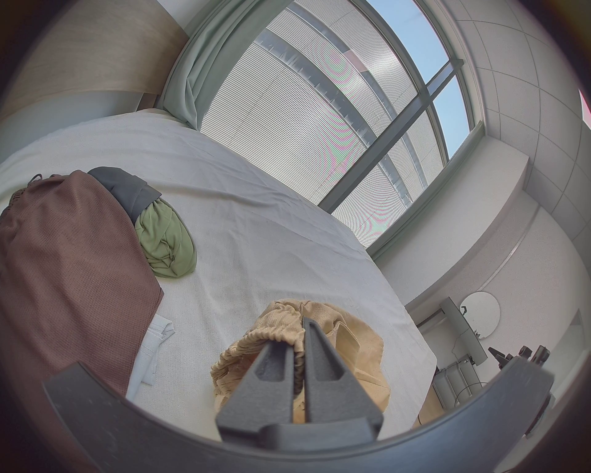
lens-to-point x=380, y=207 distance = 1688 mm
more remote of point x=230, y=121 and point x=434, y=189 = point x=434, y=189
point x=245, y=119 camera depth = 890 mm
